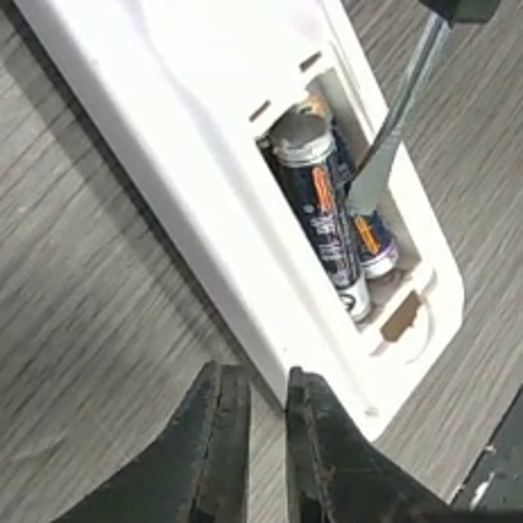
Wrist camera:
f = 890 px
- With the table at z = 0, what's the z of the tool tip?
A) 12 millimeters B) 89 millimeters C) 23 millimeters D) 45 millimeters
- C) 23 millimeters
